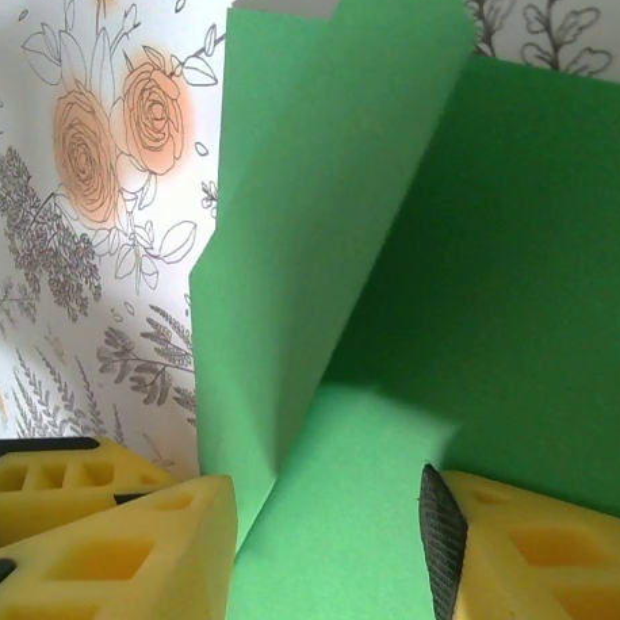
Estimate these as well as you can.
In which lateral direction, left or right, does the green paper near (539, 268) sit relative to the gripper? right
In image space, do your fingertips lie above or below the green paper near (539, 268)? below
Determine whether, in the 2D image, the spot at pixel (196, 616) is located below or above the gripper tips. below
